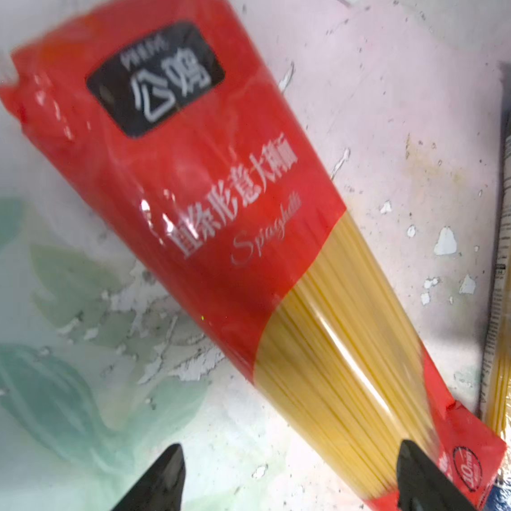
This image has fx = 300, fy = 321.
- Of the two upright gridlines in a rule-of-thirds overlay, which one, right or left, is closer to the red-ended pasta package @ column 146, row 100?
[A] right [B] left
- [B] left
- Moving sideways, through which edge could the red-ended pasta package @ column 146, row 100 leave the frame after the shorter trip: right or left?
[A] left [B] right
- [A] left
